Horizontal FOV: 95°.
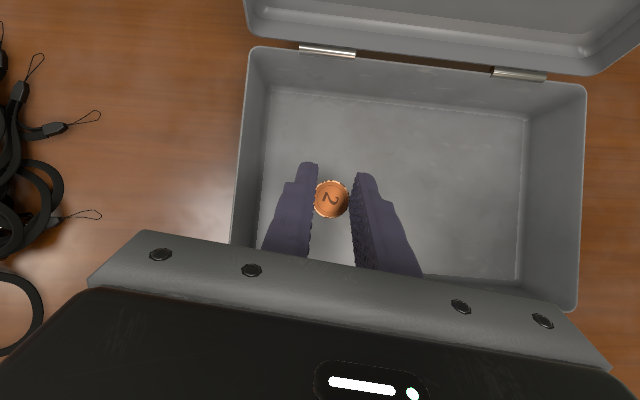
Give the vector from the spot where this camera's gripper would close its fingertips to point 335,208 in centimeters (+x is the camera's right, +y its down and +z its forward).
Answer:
(0.1, 1.5, 0.3)

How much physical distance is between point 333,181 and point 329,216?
0.074 feet

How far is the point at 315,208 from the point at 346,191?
0.02 m

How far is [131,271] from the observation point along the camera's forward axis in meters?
0.06

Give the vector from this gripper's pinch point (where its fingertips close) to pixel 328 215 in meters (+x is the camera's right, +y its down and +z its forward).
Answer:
(-0.003, 0.019, 0.003)

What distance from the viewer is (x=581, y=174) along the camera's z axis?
0.710ft

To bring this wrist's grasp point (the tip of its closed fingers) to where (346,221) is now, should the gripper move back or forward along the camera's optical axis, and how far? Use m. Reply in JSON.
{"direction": "forward", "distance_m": 0.068}

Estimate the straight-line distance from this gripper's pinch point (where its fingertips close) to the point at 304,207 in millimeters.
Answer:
65

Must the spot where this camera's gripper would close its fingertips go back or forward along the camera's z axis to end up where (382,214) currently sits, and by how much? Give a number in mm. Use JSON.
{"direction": "back", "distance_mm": 54}

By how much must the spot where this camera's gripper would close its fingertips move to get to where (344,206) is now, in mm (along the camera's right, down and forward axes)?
(7, 13, 3)

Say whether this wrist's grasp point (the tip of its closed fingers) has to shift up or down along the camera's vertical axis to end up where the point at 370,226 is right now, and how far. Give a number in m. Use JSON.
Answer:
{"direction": "down", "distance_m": 0.020}

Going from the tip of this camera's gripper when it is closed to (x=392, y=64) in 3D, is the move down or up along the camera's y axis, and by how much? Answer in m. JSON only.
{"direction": "up", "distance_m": 0.088}

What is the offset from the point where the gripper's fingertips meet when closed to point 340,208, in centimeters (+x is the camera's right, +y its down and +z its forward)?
(0.4, 1.5, 0.3)

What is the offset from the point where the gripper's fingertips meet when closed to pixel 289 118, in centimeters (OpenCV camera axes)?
(-3.5, -6.1, 7.0)

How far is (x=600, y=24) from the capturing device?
0.664 feet

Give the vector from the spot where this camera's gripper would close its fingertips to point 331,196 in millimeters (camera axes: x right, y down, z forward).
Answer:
(-1, 7, 3)

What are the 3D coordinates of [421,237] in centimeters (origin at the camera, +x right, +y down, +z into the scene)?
(8.8, 3.3, 25.7)

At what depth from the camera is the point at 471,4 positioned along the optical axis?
0.20 meters

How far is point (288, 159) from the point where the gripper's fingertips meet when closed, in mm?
81

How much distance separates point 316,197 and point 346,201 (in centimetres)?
1.9
